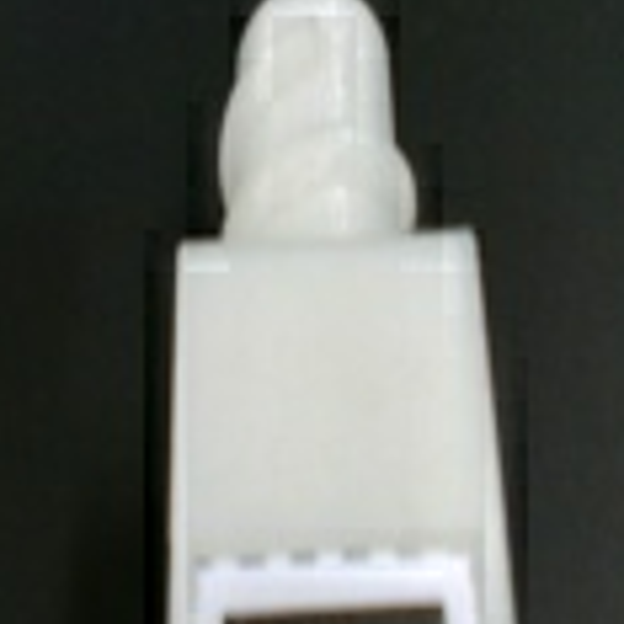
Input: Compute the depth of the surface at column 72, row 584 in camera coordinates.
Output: 10.4cm
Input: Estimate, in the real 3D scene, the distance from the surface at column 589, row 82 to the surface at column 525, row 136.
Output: 1.2cm
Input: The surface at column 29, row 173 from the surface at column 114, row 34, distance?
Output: 1.9cm
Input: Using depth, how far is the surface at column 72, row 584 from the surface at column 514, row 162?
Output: 7.0cm
